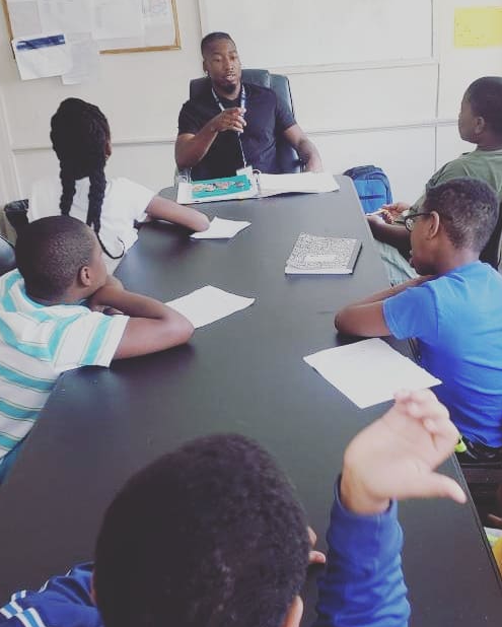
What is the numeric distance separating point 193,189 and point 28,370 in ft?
4.91

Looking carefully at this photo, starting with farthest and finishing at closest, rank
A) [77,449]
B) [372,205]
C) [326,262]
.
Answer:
1. [372,205]
2. [326,262]
3. [77,449]

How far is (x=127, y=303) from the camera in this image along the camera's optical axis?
1.72 metres

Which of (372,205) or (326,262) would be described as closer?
(326,262)

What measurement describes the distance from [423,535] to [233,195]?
199cm

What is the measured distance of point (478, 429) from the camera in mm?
1702

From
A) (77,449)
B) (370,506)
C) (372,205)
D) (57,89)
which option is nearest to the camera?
(370,506)

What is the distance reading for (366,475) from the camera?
2.44 feet

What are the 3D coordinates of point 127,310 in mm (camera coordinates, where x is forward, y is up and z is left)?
(1724, 5, 288)

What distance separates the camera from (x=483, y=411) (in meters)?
1.68

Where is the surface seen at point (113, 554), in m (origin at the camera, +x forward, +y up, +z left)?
(0.57, -0.19, 0.11)

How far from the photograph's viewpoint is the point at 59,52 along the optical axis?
427cm

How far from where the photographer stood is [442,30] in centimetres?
421

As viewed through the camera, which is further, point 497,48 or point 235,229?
point 497,48

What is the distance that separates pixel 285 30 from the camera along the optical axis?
4.22 metres

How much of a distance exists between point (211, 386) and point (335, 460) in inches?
14.5

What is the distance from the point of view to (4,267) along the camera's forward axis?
8.52 ft

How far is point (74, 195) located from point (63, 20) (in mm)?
2245

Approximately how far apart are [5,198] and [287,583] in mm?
4323

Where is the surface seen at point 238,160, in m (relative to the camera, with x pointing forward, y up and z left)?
(3.24, 0.68, 0.05)

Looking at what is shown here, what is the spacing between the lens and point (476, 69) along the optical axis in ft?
14.0

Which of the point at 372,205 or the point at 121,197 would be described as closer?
the point at 121,197

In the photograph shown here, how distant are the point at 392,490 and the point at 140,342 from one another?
951 mm
